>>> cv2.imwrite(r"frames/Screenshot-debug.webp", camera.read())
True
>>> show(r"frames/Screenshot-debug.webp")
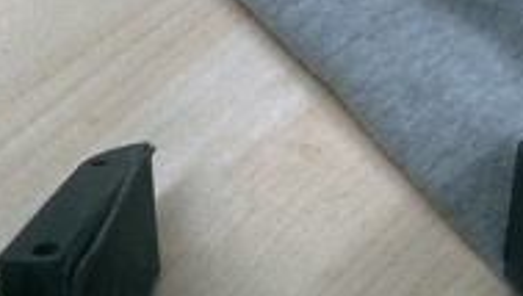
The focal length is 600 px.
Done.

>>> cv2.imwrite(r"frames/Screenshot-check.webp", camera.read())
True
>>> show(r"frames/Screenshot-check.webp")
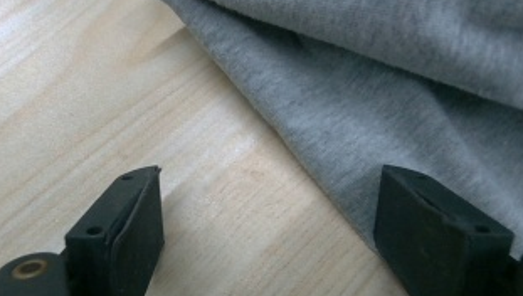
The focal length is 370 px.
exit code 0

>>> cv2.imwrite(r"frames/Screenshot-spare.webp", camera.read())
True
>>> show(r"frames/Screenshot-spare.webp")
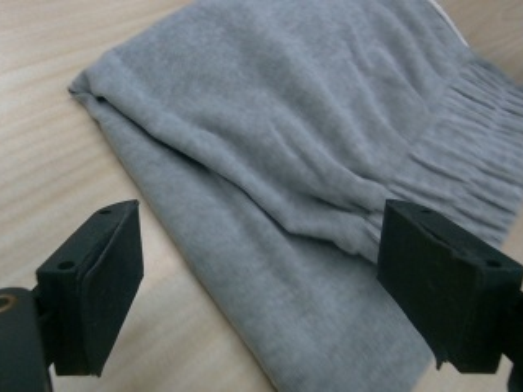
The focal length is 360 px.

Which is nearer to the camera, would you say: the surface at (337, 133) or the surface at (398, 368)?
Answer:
The surface at (398, 368).
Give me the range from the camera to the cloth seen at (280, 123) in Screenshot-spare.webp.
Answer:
~0.161 m.
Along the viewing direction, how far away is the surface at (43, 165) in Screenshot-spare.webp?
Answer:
~0.143 m.
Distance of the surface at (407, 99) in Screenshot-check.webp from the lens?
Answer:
~0.102 m.
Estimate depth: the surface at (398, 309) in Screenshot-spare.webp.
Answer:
~0.140 m.
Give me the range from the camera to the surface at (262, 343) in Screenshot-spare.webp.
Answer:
~0.129 m.
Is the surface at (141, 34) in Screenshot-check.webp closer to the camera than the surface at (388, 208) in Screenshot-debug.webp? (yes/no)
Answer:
No.
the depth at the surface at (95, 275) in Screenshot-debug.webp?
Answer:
~0.070 m.
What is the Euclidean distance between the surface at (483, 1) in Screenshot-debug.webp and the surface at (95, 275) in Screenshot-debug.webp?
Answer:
~0.088 m.
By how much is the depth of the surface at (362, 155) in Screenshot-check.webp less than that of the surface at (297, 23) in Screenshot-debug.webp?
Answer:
0.021 m.
